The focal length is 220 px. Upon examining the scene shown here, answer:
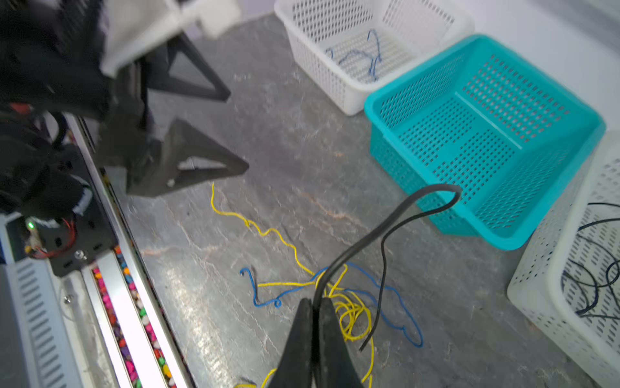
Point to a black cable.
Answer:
(384, 226)

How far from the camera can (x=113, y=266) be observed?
11.79 inches

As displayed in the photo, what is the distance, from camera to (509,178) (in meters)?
0.40

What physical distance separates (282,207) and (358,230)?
128 millimetres

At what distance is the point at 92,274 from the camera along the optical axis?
0.963 ft

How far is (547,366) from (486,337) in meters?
0.09

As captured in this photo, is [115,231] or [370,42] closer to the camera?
[115,231]

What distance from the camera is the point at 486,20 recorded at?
0.45 m

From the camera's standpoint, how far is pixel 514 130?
45.0 centimetres

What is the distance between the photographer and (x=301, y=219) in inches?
13.76

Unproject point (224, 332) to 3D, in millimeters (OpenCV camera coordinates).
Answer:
(-115, 175, 279)

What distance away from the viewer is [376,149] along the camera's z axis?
37.3 centimetres

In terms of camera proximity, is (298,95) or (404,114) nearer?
(404,114)

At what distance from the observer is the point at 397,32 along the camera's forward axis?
557 mm

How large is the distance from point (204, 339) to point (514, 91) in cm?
65.7

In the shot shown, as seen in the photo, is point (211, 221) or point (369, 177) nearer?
point (211, 221)

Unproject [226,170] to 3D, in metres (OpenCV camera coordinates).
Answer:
(-0.079, -0.013, 0.198)

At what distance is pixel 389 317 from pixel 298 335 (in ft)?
0.94
